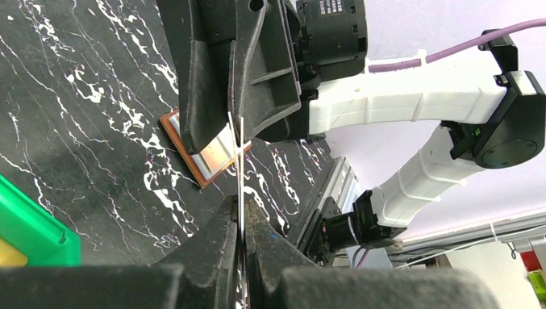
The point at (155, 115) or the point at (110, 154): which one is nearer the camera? The point at (110, 154).
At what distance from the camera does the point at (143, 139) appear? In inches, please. 15.7 inches.
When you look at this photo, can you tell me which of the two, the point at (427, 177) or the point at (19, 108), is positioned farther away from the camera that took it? The point at (427, 177).
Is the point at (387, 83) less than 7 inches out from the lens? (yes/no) No.
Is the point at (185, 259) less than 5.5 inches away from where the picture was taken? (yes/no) Yes.
